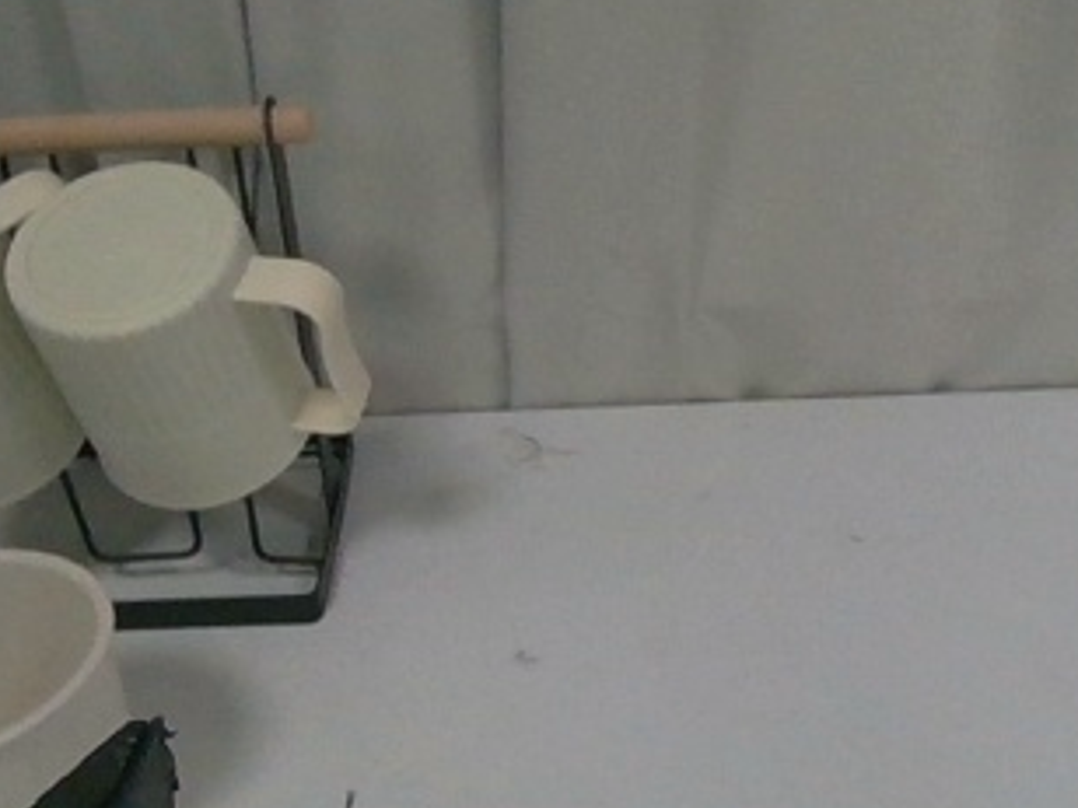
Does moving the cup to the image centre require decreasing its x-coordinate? no
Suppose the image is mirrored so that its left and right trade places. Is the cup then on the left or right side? right
